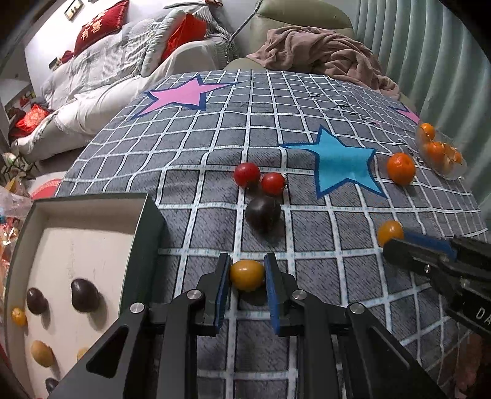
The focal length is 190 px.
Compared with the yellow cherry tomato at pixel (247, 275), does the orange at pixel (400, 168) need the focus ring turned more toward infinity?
yes

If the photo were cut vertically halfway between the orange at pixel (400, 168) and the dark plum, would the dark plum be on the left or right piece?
left

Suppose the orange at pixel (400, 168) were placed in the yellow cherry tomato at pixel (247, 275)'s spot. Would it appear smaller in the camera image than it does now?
no

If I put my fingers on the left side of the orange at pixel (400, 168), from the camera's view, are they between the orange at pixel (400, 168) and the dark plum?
yes

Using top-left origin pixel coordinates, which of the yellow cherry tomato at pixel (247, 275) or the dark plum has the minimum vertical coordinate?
the dark plum

